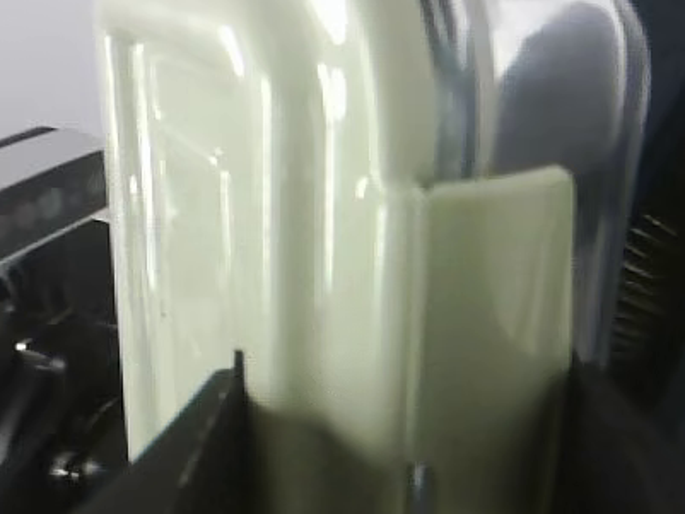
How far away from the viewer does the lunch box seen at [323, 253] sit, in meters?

0.092 m

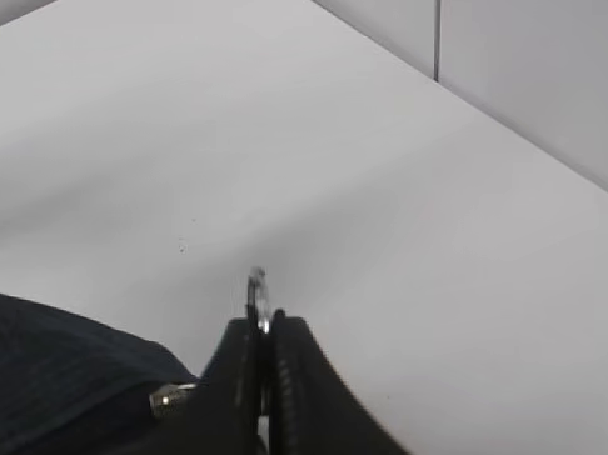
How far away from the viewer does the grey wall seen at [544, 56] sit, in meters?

0.407 m

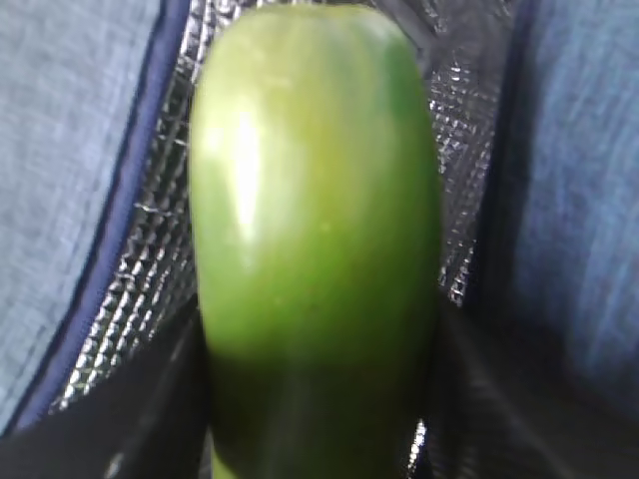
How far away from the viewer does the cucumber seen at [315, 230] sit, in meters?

0.076 m

